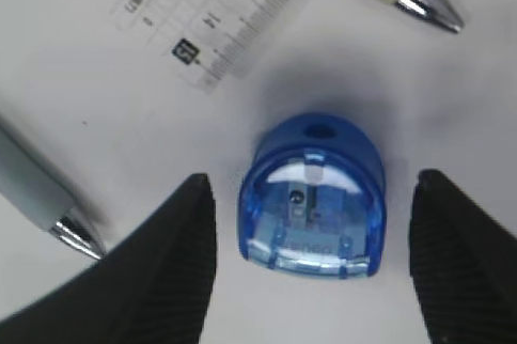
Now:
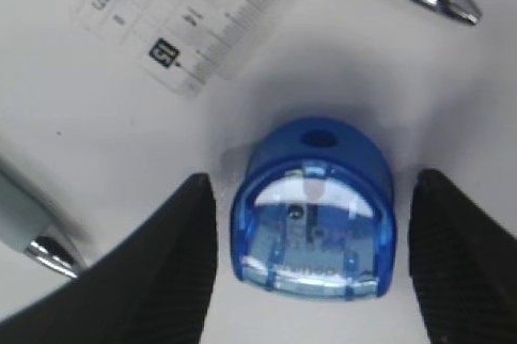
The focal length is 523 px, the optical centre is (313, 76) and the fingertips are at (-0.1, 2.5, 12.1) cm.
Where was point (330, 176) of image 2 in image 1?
[328, 163]
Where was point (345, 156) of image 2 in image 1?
[342, 146]
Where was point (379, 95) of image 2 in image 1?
[375, 93]
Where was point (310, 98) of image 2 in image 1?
[312, 96]
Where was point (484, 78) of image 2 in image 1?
[468, 80]
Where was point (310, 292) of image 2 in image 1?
[308, 270]
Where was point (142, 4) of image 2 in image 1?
[168, 9]
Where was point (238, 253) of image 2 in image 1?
[245, 235]
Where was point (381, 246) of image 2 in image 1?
[372, 228]
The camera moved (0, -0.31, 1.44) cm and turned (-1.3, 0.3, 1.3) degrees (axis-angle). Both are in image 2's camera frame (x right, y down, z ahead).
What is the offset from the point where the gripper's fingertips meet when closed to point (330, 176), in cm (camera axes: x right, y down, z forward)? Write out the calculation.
In image 1: (328, 163)
Lens distortion: small
Corrected for the turn = (328, 163) rotated by (1.3, -0.3, -1.3) degrees = (327, 151)
Shift in y = 151 - 176 = -25 px
Pixels from centre = 151 - 76 = 75 px
Depth = (focal length * move down - pixels from centre * move ahead) / shift = (523 * (-0.31) - 75 * 1.44) / (-25) = (-162.13 - 108) / (-25) = -270.13 / (-25) = 10.8 cm
Right of the camera = (x - centre x) * depth / focal length = (330 - 313) * 10.8 / 523 = 0.4 cm
Down from the camera = (y - centre y) * depth / focal length = (176 - 76) * 10.8 / 523 = 2.1 cm
From the fingertips = (right, down, depth) - fingertips = (0.4, 2.1, 10.8) - (-0.1, 2.5, 12.1) = (0.5, -0.4, -1.3) cm
Between the fingers? yes
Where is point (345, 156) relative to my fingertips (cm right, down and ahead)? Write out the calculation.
In image 1: (342, 146)
Lens distortion: small
Corrected for the turn = (342, 146) rotated by (1.3, -0.3, -1.3) degrees = (341, 133)
Shift in y = 133 - 156 = -23 px
Pixels from centre = 133 - 76 = 57 px
Depth = (focal length * move down - pixels from centre * move ahead) / shift = (523 * (-0.31) - 57 * 1.44) / (-23) = (-162.13 - 82.08) / (-23) = -244.21 / (-23) = 10.6 cm
Right of the camera = (x - centre x) * depth / focal length = (345 - 313) * 10.6 / 523 = 0.6 cm
Down from the camera = (y - centre y) * depth / focal length = (156 - 76) * 10.6 / 523 = 1.6 cm
From the fingertips = (right, down, depth) - fingertips = (0.6, 1.6, 10.6) - (-0.1, 2.5, 12.1) = (0.7, -0.9, -1.5) cm
Between the fingers? maybe
